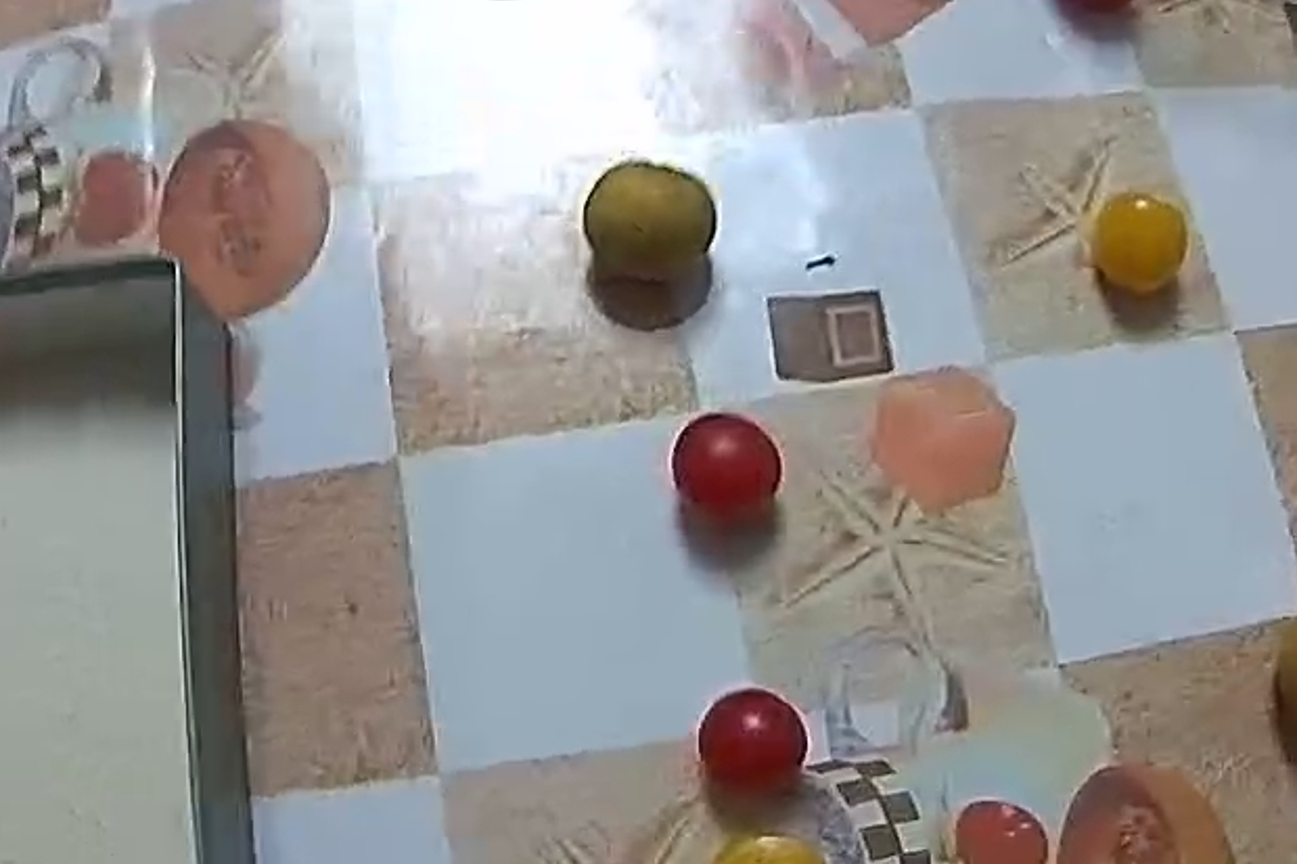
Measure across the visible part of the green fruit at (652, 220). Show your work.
Real span ≈ 2.7 cm
Opposite edges: (582, 215), (713, 226)
Span in pixels = sqrt((713 - 582)^2 + (226 - 215)^2) = 131 px
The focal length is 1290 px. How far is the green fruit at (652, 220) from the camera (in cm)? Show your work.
Distance = focal length * real span / span in pixels = 1290 * 2.7 / 131 = 26.6 cm
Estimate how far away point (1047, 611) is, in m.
0.253
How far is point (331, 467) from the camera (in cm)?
26.8
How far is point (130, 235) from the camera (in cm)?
28.5
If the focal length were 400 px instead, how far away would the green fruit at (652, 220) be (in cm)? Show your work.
Distance = focal length * real span / span in pixels = 400 * 2.7 / 131 = 8.2 cm
